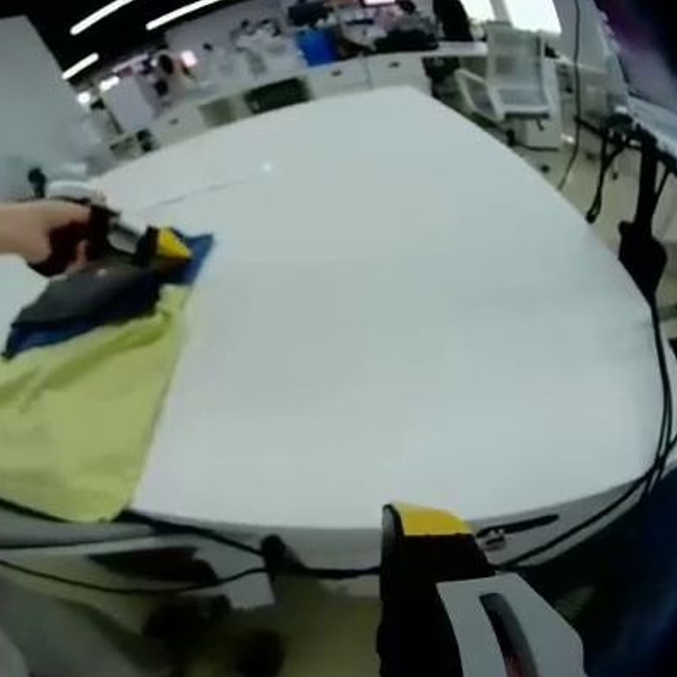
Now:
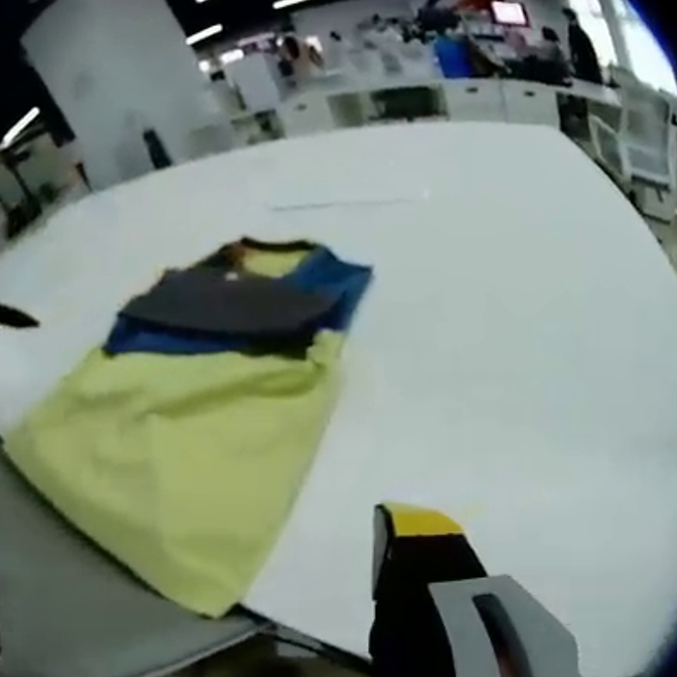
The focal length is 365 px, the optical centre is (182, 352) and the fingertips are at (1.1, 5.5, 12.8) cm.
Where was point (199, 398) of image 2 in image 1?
[77, 365]
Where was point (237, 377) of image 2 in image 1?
[104, 342]
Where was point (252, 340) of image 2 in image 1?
[114, 312]
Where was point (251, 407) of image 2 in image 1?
[117, 361]
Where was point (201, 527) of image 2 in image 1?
[87, 456]
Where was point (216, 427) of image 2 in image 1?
[93, 383]
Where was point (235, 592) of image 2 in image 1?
[122, 499]
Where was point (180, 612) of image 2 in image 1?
[81, 525]
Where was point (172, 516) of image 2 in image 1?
[67, 458]
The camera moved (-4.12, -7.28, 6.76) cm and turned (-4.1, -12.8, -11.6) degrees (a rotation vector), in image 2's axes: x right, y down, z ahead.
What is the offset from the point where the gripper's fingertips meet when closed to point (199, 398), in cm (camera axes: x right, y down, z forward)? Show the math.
In image 1: (77, 365)
Lens distortion: small
With the camera's turn undone = (77, 365) rotated by (4.1, 12.8, 11.6) degrees = (163, 326)
Parallax in y = 326 - 398 = -72 px
Pixels from centre = 326 - 352 = -26 px
Depth = (focal length · move down - pixels from centre · move ahead) / parallax = (365 · (-7.28) - (-26) · 6.76) / (-72) = (-2657.2 - (-175.76)) / (-72) = -2481.44 / (-72) = 34.5 cm
Right of the camera = (x - centre x) · depth / focal length = (199 - 182) · 34.5 / 365 = 1.6 cm
Down from the camera = (y - centre y) · depth / focal length = (398 - 352) · 34.5 / 365 = 4.3 cm
From the fingertips = (right, down, depth) - fingertips = (1.6, 4.3, 34.5) - (1.1, 5.5, 12.8) = (0.5, -1.2, 21.7) cm
Between the fingers? no
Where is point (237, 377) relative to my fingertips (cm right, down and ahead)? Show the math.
In image 1: (104, 342)
Lens distortion: small
With the camera's turn undone = (104, 342) rotated by (4.1, 12.8, 11.6) degrees = (192, 309)
Parallax in y = 309 - 377 = -68 px
Pixels from centre = 309 - 352 = -43 px
Depth = (focal length · move down - pixels from centre · move ahead) / parallax = (365 · (-7.28) - (-43) · 6.76) / (-68) = (-2657.2 - (-290.68)) / (-68) = -2366.52 / (-68) = 34.8 cm
Right of the camera = (x - centre x) · depth / focal length = (237 - 182) · 34.8 / 365 = 5.2 cm
Down from the camera = (y - centre y) · depth / focal length = (377 - 352) · 34.8 / 365 = 2.4 cm
From the fingertips = (right, down, depth) - fingertips = (5.2, 2.4, 34.8) - (1.1, 5.5, 12.8) = (4.1, -3.1, 22.0) cm
Between the fingers? no
